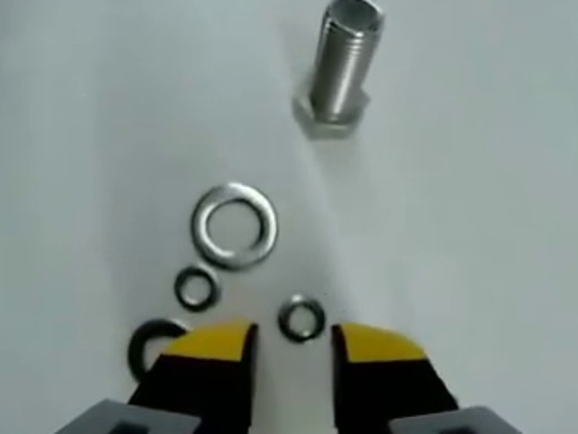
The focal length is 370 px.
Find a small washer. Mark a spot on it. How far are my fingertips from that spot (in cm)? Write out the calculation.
Where the fingertips would meet: at (292, 333), depth ≈ 12.5 cm
Small washer: at (297, 304), depth ≈ 13.6 cm
Ahead = object depth − fingertip depth = 13.6 − 12.5 = 1.1 cm
Right of the fingertips ≈ 0.2 cm
Down from the fingertips ≈ -0.8 cm
Straight-line distance = √(ahead² + right² + down²) = √(1.1² + 0.2² + (-0.8)²) = 1.4 cm
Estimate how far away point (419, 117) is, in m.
0.162
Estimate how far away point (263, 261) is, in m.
0.141
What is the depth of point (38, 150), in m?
0.154
